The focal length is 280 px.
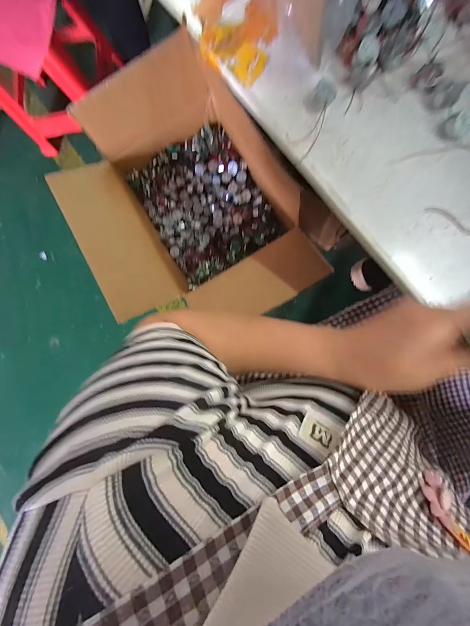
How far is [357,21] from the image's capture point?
0.959 feet

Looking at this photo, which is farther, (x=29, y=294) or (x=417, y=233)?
(x=29, y=294)

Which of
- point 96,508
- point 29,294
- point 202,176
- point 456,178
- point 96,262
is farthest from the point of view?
point 29,294

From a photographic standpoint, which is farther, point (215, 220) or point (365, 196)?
point (215, 220)

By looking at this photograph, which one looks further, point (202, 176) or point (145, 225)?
point (202, 176)

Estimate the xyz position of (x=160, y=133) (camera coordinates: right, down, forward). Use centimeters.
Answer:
(-16.4, -39.5, 61.9)

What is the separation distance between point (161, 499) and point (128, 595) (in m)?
0.03

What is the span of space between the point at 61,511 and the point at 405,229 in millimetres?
356

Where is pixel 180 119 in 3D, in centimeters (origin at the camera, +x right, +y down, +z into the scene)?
(-11.7, -41.8, 60.6)

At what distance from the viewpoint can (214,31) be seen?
33.8 cm

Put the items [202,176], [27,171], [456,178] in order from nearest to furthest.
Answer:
[456,178], [202,176], [27,171]

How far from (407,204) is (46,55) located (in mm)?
1089

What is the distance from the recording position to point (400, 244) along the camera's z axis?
0.30 meters

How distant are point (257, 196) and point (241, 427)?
0.59m

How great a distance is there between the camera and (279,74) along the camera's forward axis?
12.66 inches

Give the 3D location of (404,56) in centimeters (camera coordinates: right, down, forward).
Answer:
(17.7, -26.7, 29.2)

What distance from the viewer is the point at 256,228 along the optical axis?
0.64m

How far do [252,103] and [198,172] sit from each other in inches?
13.82

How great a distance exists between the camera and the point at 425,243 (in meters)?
0.29

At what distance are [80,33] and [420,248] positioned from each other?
4.470 ft

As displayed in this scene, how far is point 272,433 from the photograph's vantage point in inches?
7.33

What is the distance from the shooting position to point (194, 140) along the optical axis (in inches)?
25.81

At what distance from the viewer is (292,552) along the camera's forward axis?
0.397ft
